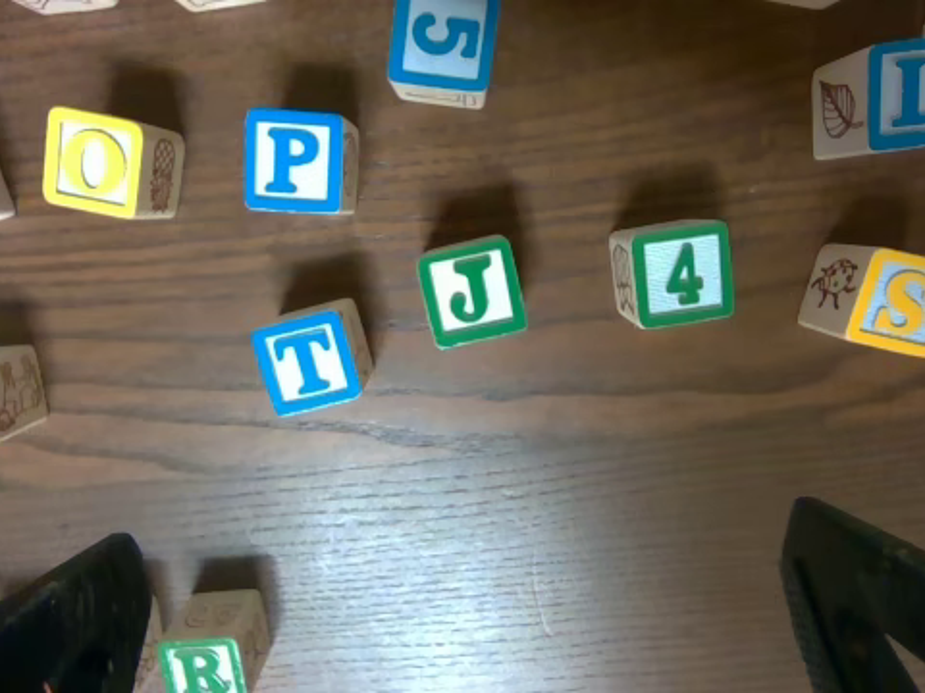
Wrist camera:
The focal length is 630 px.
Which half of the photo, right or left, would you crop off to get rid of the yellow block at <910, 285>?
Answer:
right
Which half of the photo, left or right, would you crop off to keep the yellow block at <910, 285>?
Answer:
left
